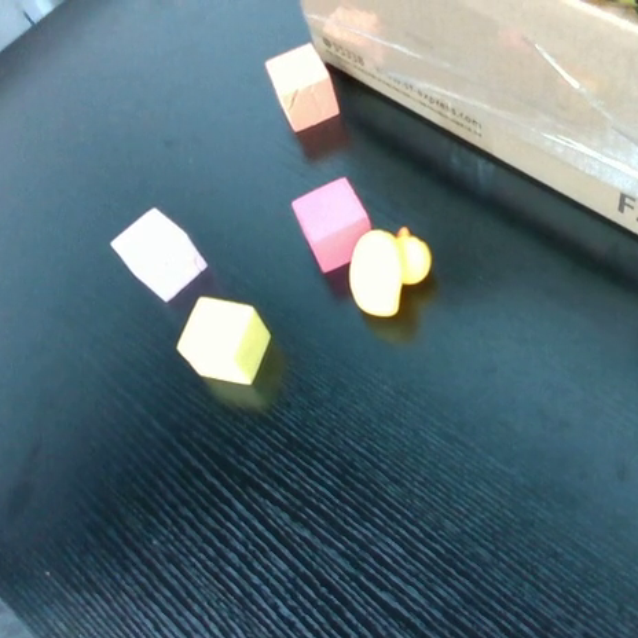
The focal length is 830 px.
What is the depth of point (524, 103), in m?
0.48
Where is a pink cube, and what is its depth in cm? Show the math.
Pixel: (332, 216)
Opposite edges: (306, 239), (364, 210)
Size in the image = √((364 - 306)² + (239 - 210)²) = 65 px
True size ≈ 3.9 cm
Distance = focal length · true size / size in the image = 830 · 3.9 / 65 = 49.8 cm
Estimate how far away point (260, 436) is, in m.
0.46
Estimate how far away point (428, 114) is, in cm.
56.9
